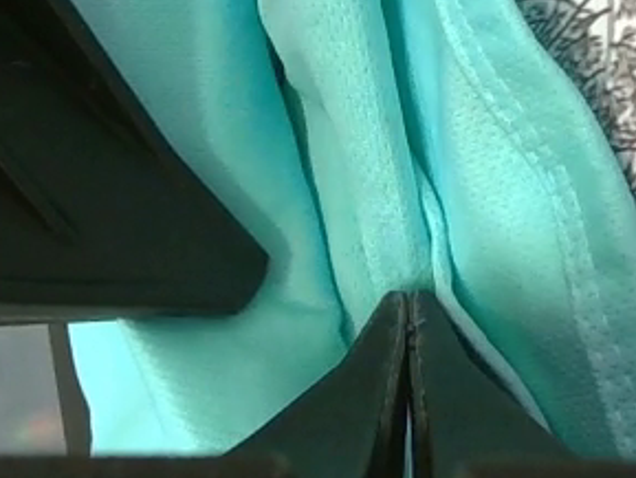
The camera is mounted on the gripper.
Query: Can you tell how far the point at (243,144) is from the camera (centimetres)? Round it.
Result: 16
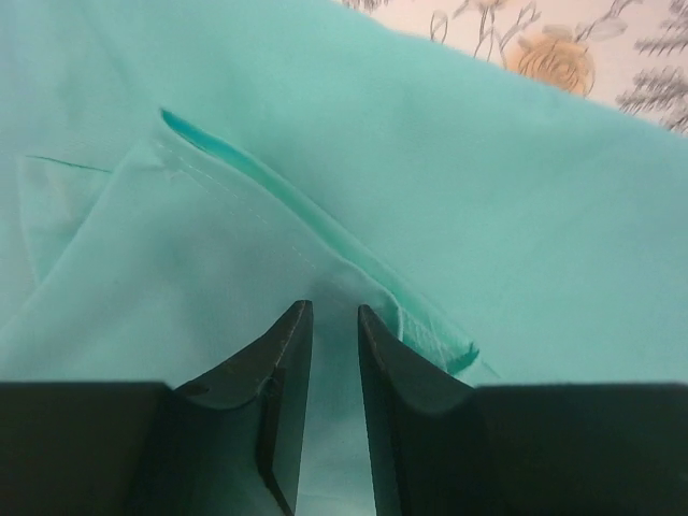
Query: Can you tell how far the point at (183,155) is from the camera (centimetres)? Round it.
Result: 14
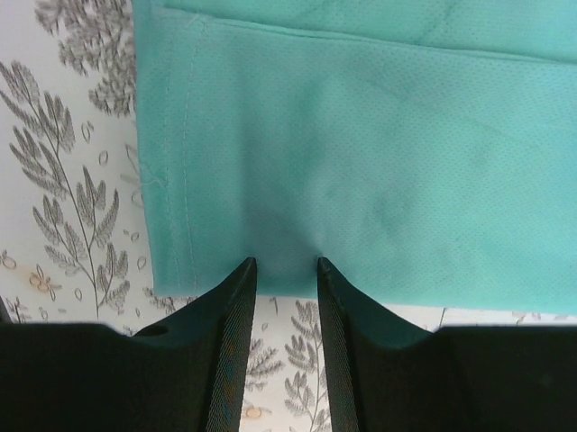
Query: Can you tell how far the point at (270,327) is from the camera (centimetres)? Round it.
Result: 17
